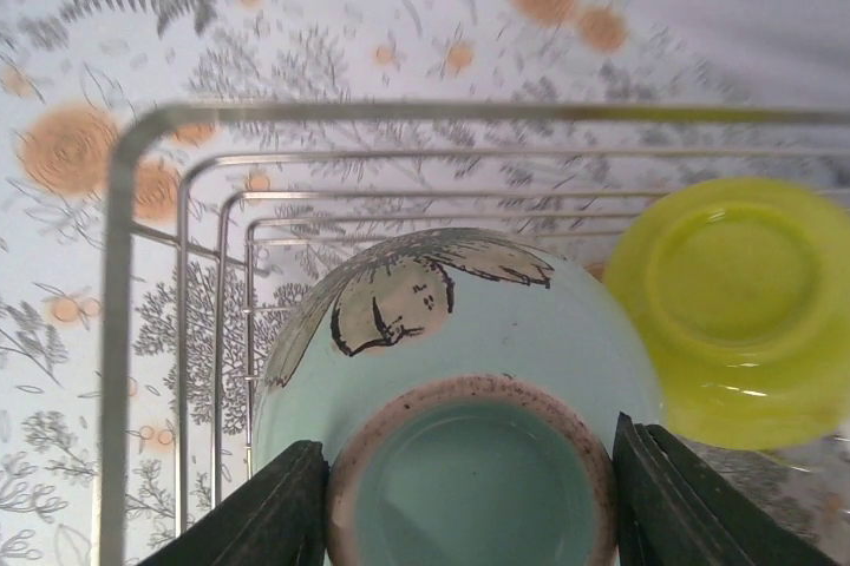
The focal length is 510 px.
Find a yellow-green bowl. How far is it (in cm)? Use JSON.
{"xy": [747, 277], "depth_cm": 17.8}
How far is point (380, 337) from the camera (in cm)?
10.3
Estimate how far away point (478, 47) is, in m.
0.285
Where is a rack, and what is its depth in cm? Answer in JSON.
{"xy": [220, 112], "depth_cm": 25.9}
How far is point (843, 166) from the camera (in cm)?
30.8
